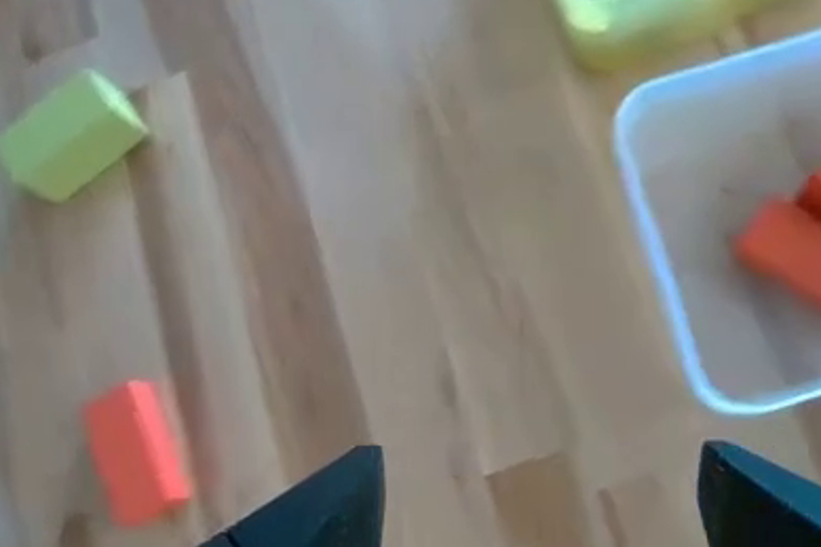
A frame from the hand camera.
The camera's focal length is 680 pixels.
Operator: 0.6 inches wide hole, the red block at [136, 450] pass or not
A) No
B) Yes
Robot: A) No
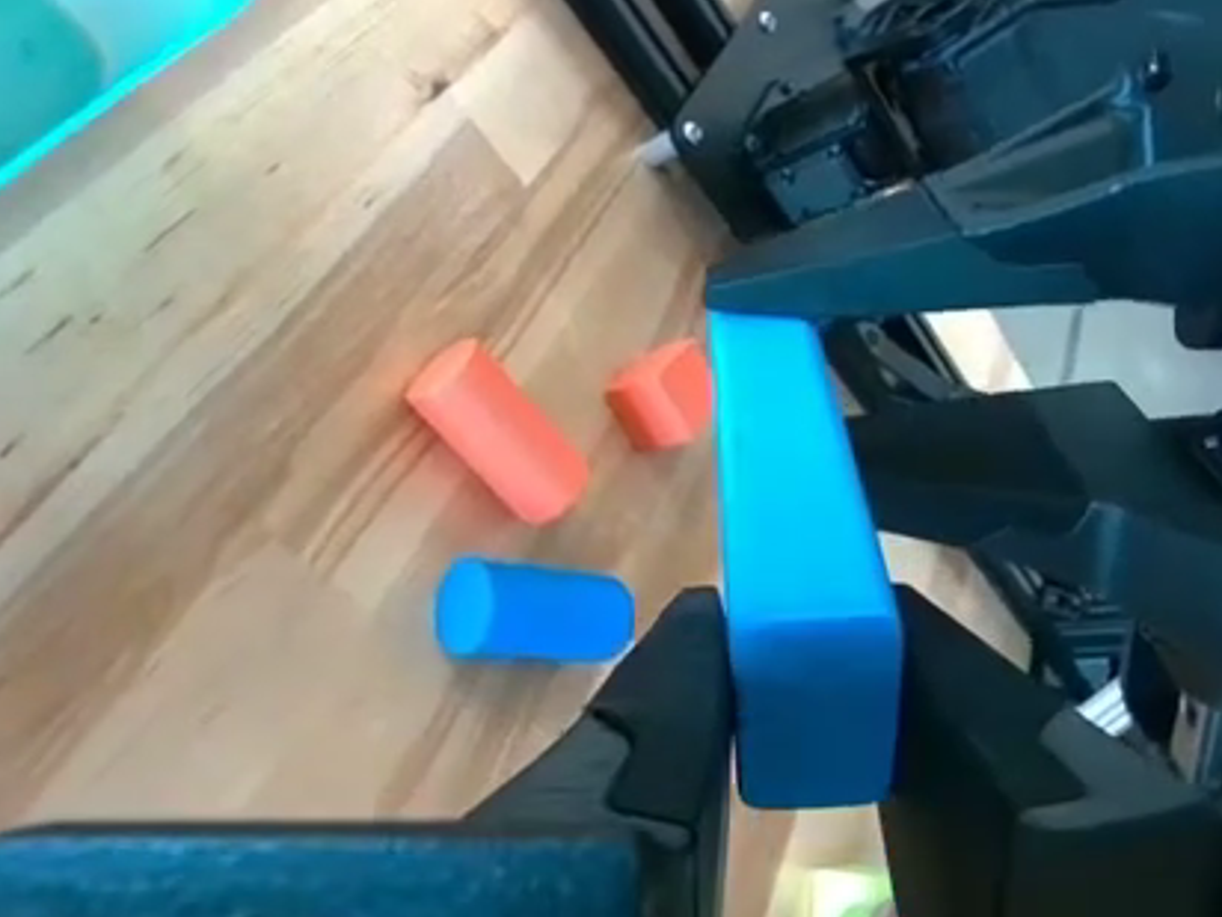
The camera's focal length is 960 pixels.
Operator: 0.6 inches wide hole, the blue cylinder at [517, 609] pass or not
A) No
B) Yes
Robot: A) No
